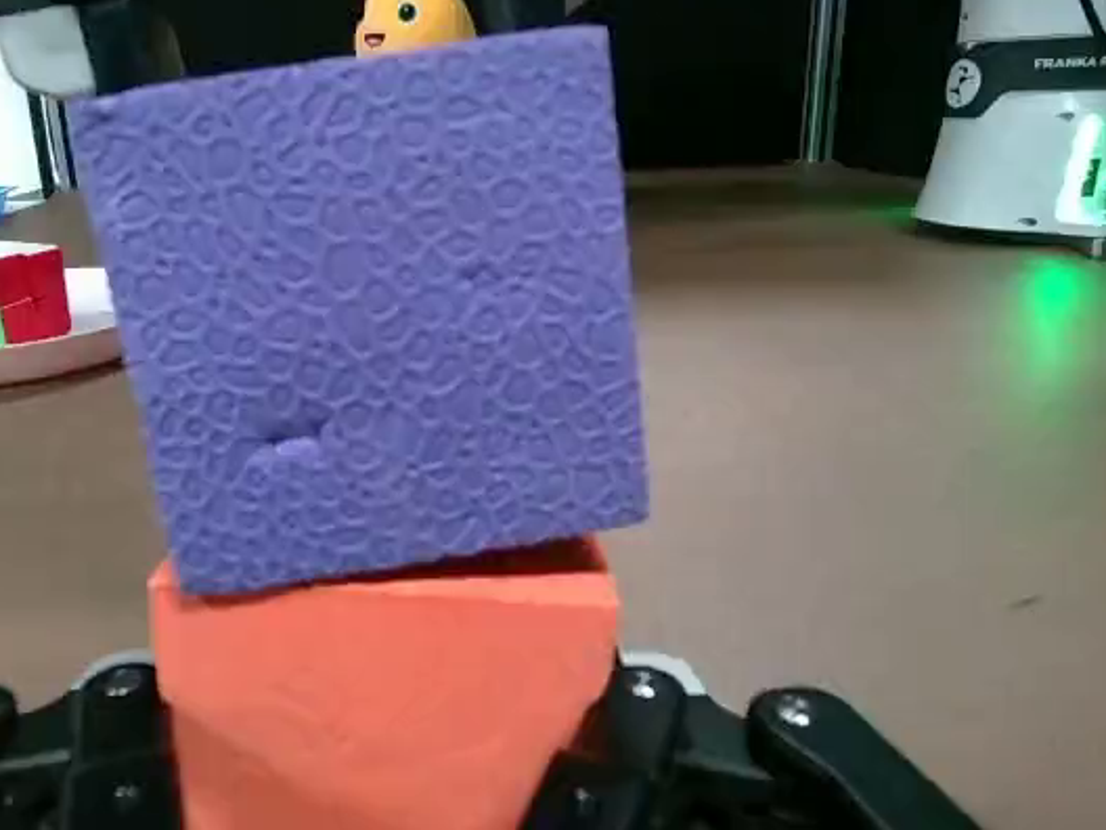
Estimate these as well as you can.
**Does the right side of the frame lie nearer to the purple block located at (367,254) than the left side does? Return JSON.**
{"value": "no"}

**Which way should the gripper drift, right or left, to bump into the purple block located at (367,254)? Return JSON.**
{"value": "left"}

